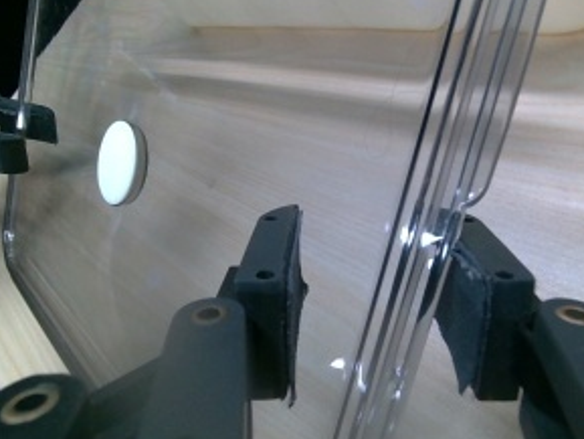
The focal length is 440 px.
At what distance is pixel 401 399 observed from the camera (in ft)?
0.356

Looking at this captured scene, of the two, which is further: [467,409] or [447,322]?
[467,409]

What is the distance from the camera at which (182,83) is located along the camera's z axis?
280mm

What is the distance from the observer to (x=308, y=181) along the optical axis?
18.6 cm

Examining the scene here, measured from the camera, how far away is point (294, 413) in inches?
5.57

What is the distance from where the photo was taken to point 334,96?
19.9 cm

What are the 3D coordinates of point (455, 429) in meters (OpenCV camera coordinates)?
(0.044, 0.057, 0.115)

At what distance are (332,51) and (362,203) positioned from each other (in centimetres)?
9.1

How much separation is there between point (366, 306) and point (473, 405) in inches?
1.61

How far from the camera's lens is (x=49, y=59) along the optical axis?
277 mm

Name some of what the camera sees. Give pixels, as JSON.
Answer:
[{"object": "disc", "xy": [120, 162]}]

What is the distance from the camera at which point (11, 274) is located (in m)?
0.302

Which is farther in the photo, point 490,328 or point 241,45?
point 241,45

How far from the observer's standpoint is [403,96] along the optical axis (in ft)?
0.575

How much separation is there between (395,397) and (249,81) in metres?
0.187

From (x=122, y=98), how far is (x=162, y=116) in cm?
4.8

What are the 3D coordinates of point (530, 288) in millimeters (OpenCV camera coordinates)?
(39, 11, 69)

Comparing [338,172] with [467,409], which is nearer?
[467,409]
